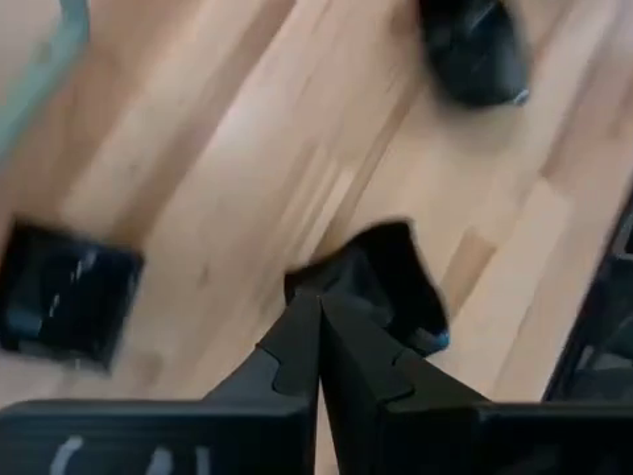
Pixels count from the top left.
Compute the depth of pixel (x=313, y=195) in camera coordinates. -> Pixel (x=313, y=195) is at a depth of 10.3 inches.
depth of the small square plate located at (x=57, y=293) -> Relative to the camera, the small square plate located at (x=57, y=293) sits at a depth of 7.6 inches.
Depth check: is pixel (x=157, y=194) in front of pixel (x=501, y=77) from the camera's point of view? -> Yes
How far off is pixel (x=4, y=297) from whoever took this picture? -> Seen from the camera, pixel (x=4, y=297) lies at a depth of 7.2 inches.
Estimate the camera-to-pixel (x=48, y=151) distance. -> Pixel (x=48, y=151) is at a depth of 7.9 inches.
